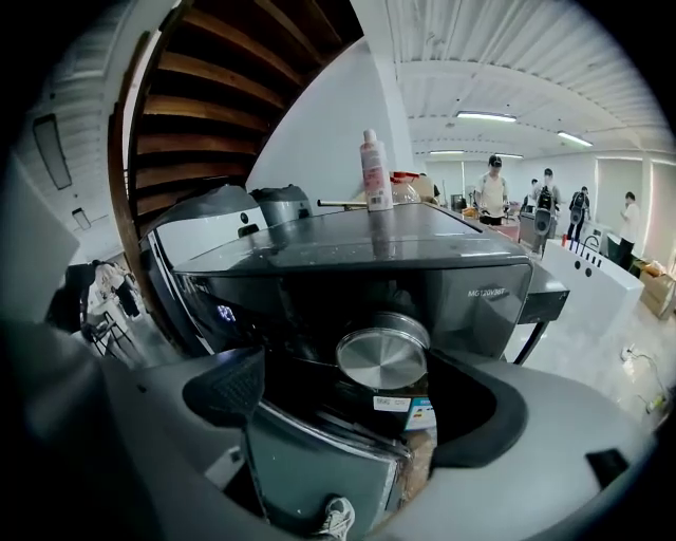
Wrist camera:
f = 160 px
The round silver dial located at (x=382, y=357) has a depth from the camera of 94 mm.
The point at (x=285, y=165) is at a depth of 1415 mm.
Relative to the camera, the point at (x=473, y=286) sits at a depth of 78 mm.
